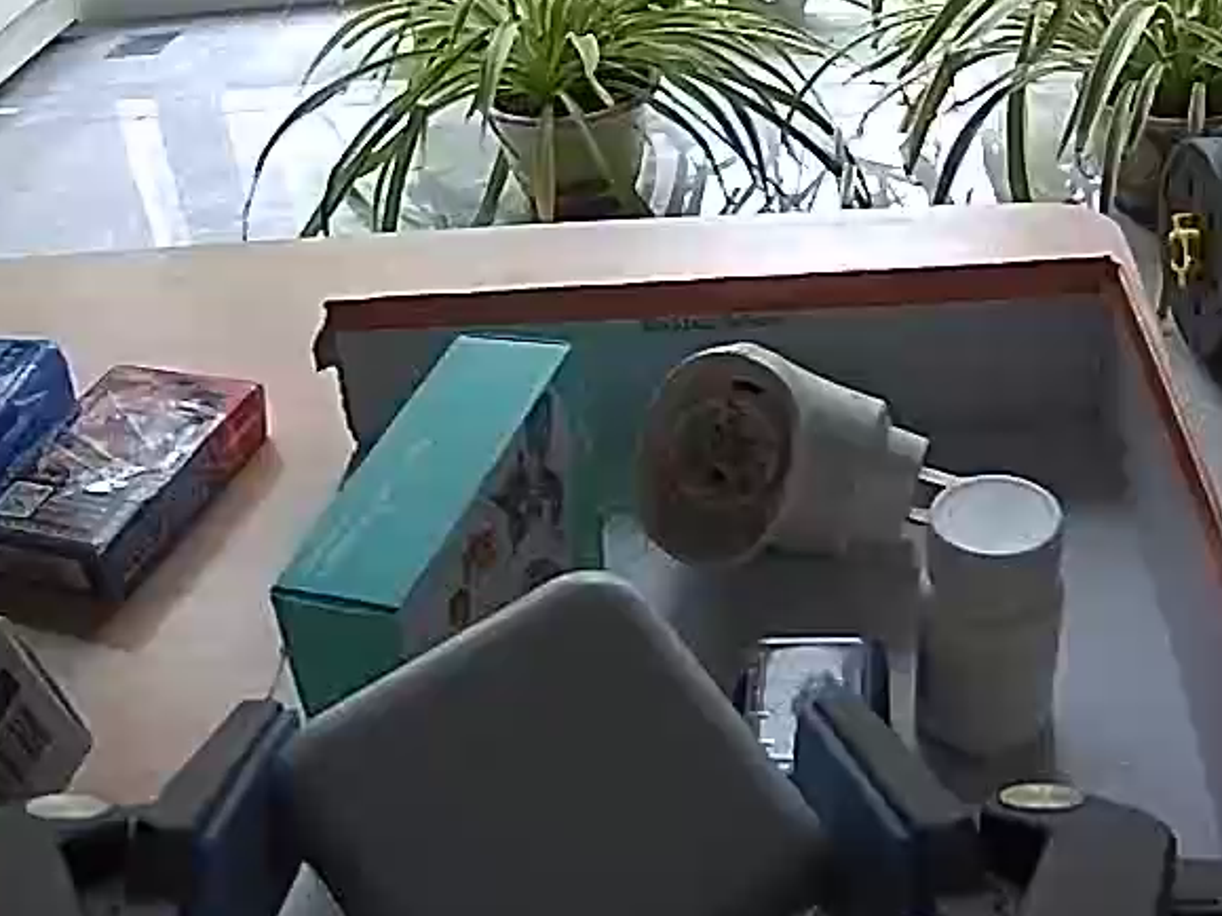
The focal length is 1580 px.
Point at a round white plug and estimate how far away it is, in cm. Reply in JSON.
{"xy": [754, 454], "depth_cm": 37.5}
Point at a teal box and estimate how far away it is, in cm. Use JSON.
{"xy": [427, 518], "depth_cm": 31.9}
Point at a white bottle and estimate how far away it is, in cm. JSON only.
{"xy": [990, 613], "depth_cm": 31.1}
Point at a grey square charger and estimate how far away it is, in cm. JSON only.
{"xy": [554, 824], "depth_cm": 11.9}
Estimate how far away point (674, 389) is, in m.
0.376
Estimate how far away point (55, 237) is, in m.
1.545
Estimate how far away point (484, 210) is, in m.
1.423
